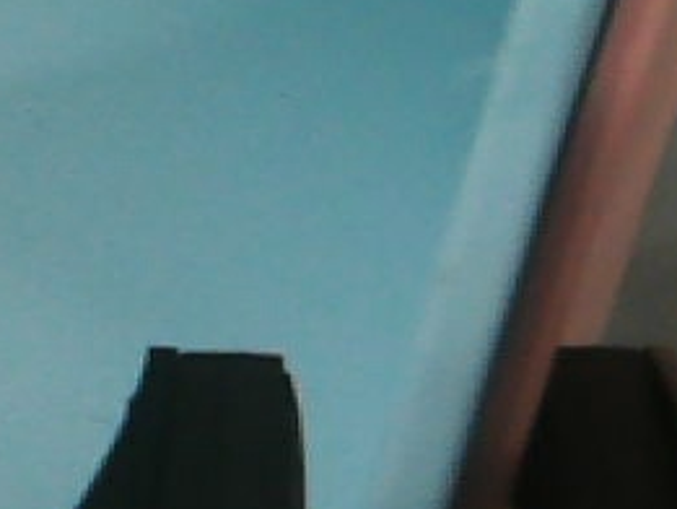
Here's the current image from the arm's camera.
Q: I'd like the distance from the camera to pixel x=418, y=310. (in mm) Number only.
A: 191
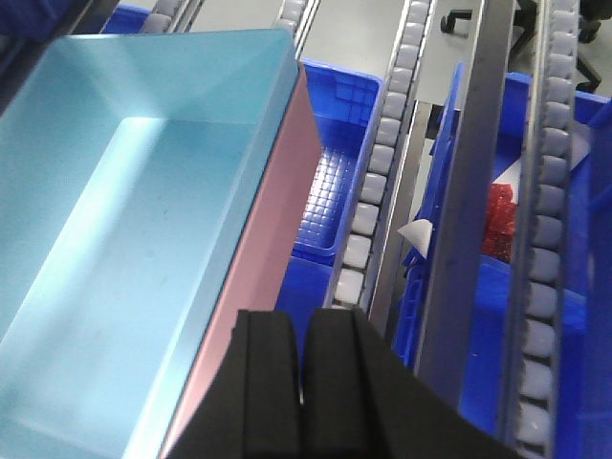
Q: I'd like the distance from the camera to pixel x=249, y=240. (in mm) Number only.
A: 300
